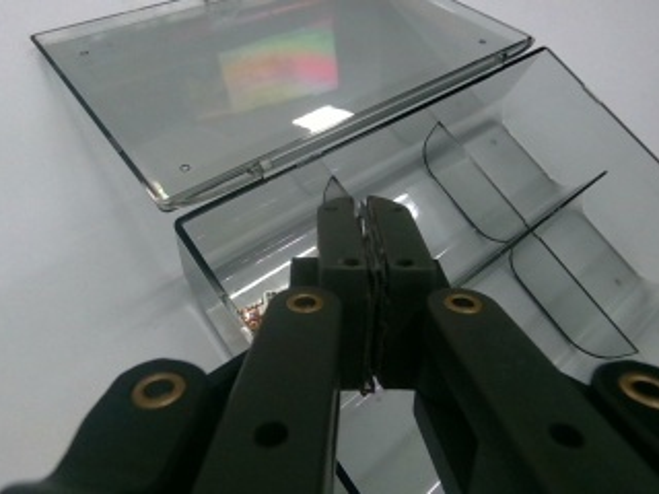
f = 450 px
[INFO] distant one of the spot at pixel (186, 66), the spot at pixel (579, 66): the spot at pixel (579, 66)
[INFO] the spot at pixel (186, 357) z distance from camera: 15.2 cm
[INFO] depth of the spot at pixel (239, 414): 5.4 cm
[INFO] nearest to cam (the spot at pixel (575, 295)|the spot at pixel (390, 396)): the spot at pixel (390, 396)
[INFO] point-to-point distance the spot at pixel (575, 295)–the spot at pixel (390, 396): 10.1 cm
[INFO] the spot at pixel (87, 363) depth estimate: 14.4 cm
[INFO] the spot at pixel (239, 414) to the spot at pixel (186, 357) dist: 10.6 cm
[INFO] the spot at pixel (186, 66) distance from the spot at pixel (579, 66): 23.7 cm
